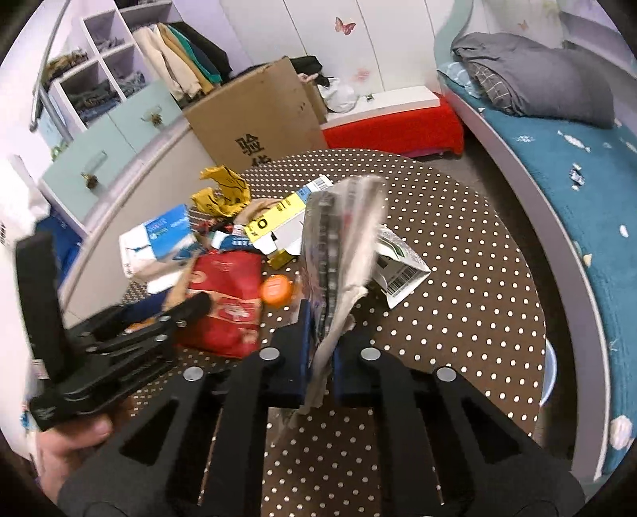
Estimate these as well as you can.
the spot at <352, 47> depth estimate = 110.2cm
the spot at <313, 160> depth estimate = 35.4cm
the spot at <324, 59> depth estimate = 118.7cm
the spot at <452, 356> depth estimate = 13.7cm
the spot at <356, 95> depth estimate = 127.7cm
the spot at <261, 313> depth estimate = 21.5cm
